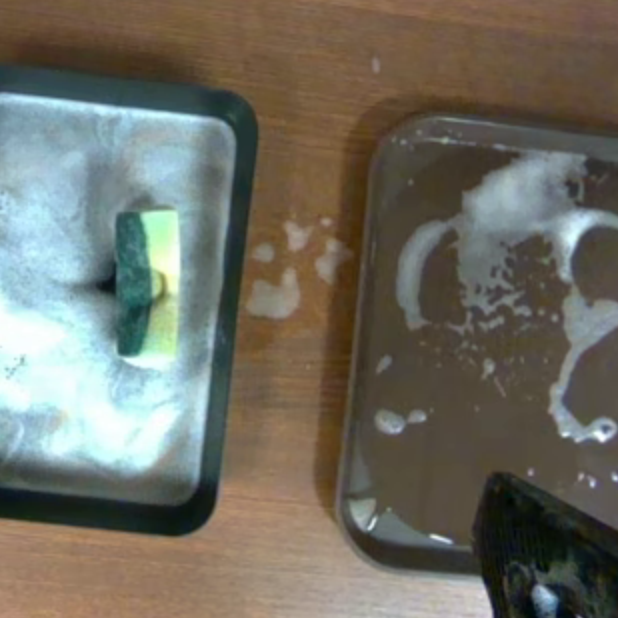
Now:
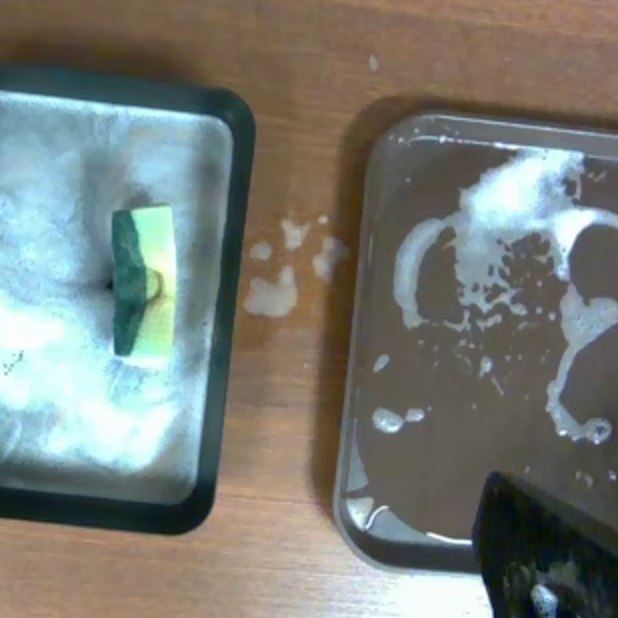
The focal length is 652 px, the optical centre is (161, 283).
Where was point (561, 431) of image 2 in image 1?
[563, 432]
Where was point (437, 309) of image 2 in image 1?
[439, 310]
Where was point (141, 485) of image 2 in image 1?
[143, 486]
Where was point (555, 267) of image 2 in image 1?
[557, 268]
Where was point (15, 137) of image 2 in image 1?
[18, 137]
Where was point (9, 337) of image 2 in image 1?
[10, 339]
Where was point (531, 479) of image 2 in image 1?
[533, 480]
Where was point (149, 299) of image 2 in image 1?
[153, 299]
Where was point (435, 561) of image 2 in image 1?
[437, 562]
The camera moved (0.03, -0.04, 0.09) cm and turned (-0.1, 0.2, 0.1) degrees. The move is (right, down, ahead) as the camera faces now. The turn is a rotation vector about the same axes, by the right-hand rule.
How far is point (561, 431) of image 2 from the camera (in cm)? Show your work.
In image 1: (563, 432)
Lens distortion: small
Corrected for the turn = (563, 432) rotated by (0.1, -0.2, -0.1) degrees = (560, 430)
Parallax in x = 560 - 561 = -1 px, too small to triangulate
Estimated depth ~ 43.7 cm
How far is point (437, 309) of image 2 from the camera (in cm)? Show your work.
In image 1: (439, 310)
Lens distortion: small
Corrected for the turn = (439, 310) rotated by (0.1, -0.2, -0.1) degrees = (436, 308)
Parallax in x = 436 - 437 = -1 px, too small to triangulate
Estimated depth ~ 43.5 cm
